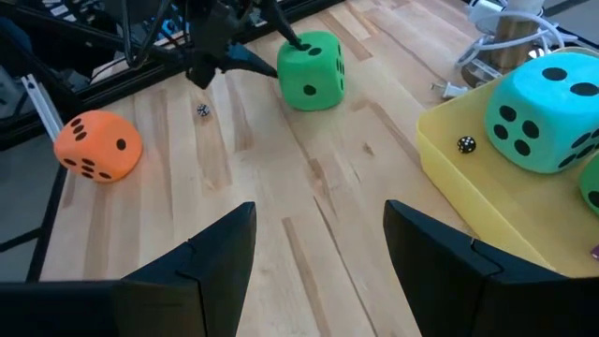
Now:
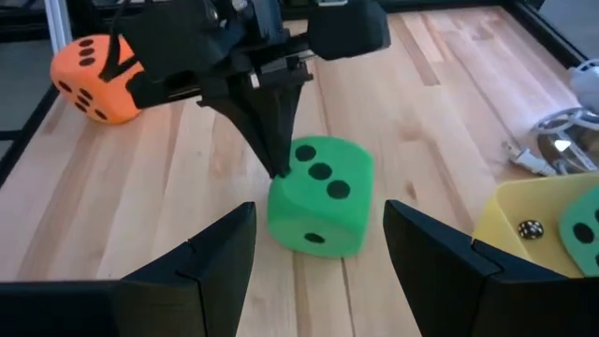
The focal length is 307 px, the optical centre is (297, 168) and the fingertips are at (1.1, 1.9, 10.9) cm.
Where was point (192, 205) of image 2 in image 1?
[197, 220]
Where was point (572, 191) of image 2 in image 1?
[483, 99]
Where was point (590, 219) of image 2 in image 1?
[499, 118]
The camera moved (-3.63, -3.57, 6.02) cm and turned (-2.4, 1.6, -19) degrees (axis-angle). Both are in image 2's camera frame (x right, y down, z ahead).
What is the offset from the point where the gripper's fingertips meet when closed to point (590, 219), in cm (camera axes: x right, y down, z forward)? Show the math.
Same point in image 1: (499, 118)
Lens distortion: small
With the camera's turn undone = (499, 118) rotated by (2.4, -1.6, 19) degrees = (495, 172)
Shift in x = 495 − 590 = -95 px
Pixels from centre = 495 − 297 = 198 px
Depth = (focal length × move right − pixels from centre × move ahead) ÷ shift = (307 × (-3.63) − 198 × 6.02) ÷ (-95) = (-1114.41 − 1191.96) ÷ (-95) = -2306.37 ÷ (-95) = 24.3 cm
Right of the camera ≈ 23.5 cm
Down from the camera ≈ 4.1 cm
Offset = (right, down, depth) − fingertips = (23.5, 4.1, 24.3) − (1.1, 1.9, 10.9) = (22.4, 2.2, 13.4) cm
If I closed now, would that point be between the fingertips? no
